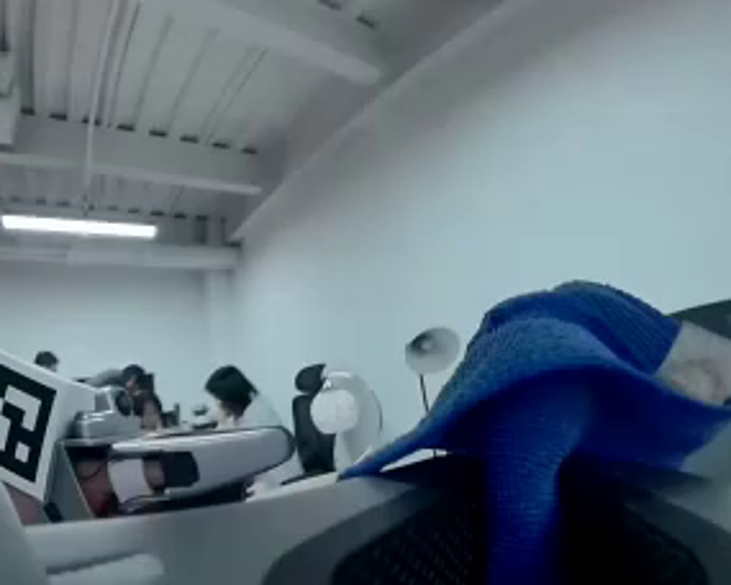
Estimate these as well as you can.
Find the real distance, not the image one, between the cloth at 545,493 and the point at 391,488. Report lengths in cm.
4.0
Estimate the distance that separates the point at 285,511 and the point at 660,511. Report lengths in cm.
7.6
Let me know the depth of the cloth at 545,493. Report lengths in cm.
8.7
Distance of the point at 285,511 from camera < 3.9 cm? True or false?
False.
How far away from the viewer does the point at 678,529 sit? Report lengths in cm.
4.9
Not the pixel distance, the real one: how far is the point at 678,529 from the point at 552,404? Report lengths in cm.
4.3
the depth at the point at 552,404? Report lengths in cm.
8.7
